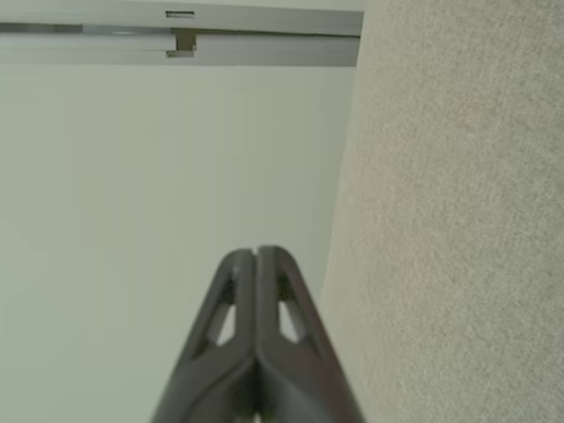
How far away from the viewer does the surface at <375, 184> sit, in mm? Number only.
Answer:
382
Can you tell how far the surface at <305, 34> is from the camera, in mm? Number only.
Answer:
785
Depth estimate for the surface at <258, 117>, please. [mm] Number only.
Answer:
814
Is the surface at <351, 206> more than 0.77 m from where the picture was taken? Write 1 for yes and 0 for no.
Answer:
0
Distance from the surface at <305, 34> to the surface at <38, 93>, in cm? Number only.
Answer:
34.8
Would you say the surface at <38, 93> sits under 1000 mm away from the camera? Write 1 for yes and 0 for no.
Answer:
1
